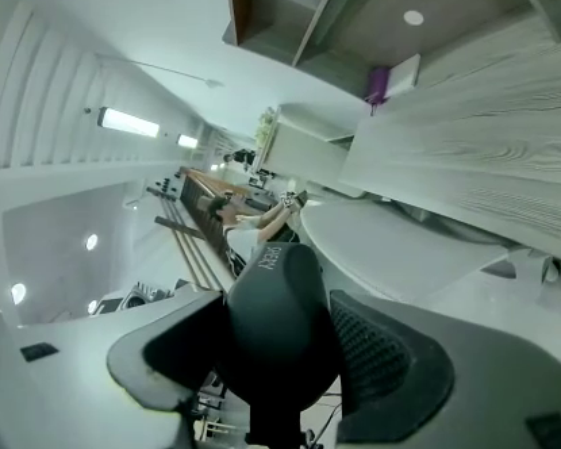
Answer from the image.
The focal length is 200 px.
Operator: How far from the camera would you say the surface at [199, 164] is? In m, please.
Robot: 4.489 meters.
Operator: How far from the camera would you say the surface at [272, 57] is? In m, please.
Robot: 0.572 meters.
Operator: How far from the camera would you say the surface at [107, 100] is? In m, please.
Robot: 1.619 meters.
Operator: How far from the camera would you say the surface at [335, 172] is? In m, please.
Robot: 1.329 meters.
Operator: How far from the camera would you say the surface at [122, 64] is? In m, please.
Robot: 1.344 meters.
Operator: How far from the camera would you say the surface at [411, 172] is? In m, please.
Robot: 0.433 meters.
